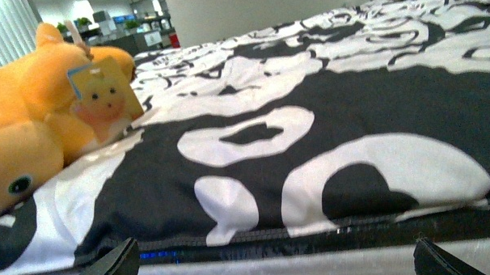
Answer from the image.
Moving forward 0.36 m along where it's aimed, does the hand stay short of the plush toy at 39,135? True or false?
false
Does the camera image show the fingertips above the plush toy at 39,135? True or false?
false
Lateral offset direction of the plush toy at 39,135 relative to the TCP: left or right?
left
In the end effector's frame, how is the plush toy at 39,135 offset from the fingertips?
0.200 m left; 0.042 m down; 0.197 m forward
